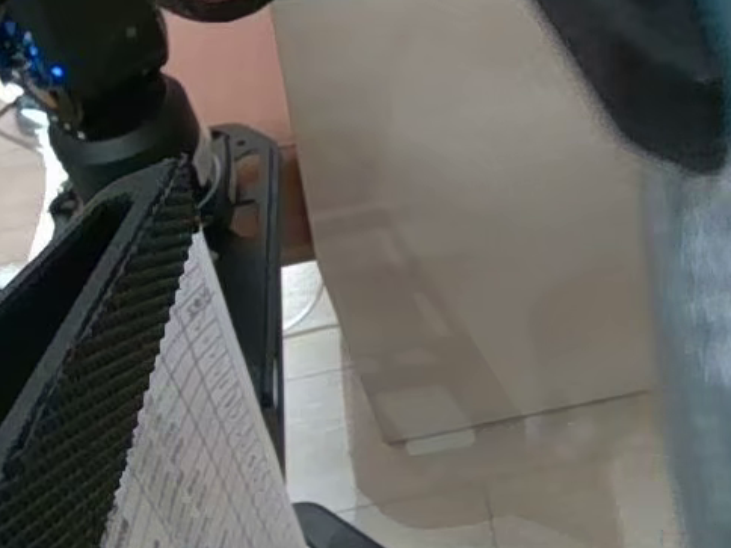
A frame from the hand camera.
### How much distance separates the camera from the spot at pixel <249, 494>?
Approximately 419 mm.

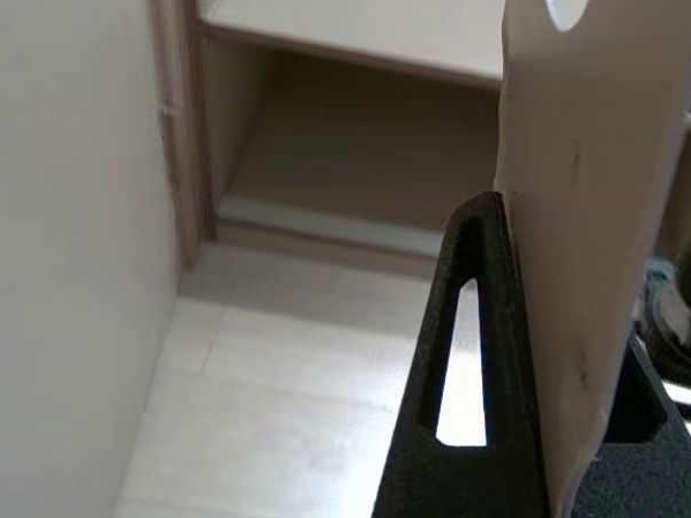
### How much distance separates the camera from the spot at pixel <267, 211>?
Approximately 1186 mm.

